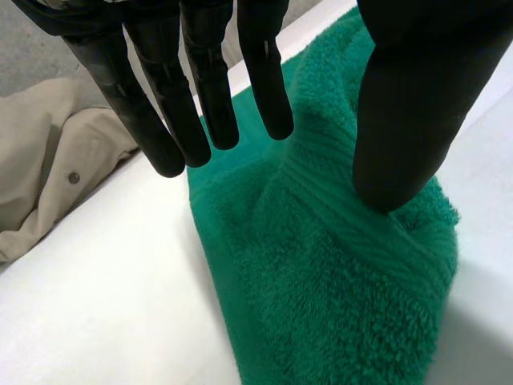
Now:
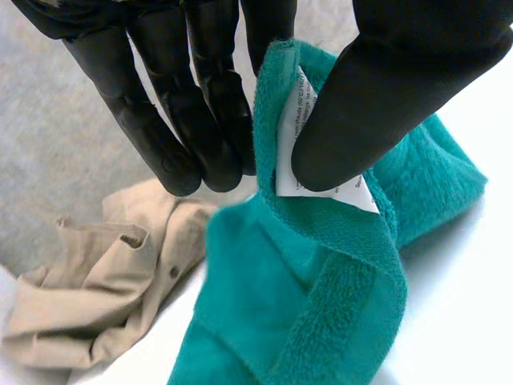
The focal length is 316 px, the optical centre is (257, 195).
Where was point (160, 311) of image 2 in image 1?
[63, 217]
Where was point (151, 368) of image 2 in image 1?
[38, 263]
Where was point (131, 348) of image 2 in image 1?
[30, 250]
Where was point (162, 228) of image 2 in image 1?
[59, 128]
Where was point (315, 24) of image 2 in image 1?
out of view
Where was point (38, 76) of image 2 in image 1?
out of view
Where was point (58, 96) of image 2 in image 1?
out of view
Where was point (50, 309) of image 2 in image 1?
out of view
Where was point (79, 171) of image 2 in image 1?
out of view
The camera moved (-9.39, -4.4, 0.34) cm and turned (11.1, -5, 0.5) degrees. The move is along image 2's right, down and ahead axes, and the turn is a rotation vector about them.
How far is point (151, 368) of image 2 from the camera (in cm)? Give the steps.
Match in image 1: (38, 263)
Lens distortion: small
Without the rotation = (38, 263) rotated by (-11.1, 5, -0.5) degrees = (66, 327)
Disparity in x = 66 − 151 = -85 px
Pixels from centre = 66 − 257 = -191 px
Depth = (focal length × move right − pixels from centre × move ahead) / disparity = (316 × (-9.39) − (-191) × 0.34) / (-85) = (-2967.24 − (-64.94)) / (-85) = -2902.3 / (-85) = 34.1 cm
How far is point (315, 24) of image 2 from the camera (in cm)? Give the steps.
Match in image 1: out of view, so can't triangulate
Depth by eye ≈ 64.2 cm
